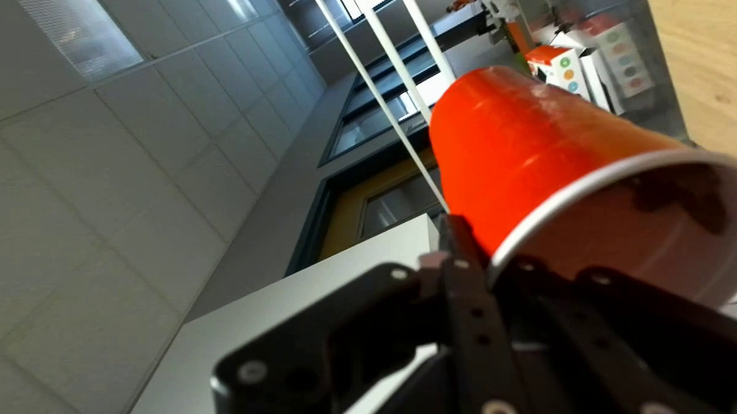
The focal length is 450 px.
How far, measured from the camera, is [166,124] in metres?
2.92

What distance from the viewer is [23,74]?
7.079 feet

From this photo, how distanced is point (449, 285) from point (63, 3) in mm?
3149

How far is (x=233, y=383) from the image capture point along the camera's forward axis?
0.08 meters

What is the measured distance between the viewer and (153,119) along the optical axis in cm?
282.6

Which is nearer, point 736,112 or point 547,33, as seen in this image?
point 736,112

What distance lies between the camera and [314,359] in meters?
0.09

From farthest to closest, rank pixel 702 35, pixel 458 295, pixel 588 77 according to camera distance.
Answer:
pixel 588 77
pixel 702 35
pixel 458 295

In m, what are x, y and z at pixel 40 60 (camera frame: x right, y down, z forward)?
(-1.626, -0.727, 2.262)

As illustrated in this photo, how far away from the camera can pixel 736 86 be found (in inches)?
18.21

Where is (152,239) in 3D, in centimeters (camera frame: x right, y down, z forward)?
(-119.4, 17.8, 252.1)

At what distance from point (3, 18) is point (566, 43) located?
2520 mm

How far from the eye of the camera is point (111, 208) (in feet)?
7.71

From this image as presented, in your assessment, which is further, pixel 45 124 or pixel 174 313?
pixel 174 313

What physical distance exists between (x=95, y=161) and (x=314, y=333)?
8.729 feet

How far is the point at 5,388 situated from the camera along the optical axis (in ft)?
5.62

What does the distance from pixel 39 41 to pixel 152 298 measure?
1.42m
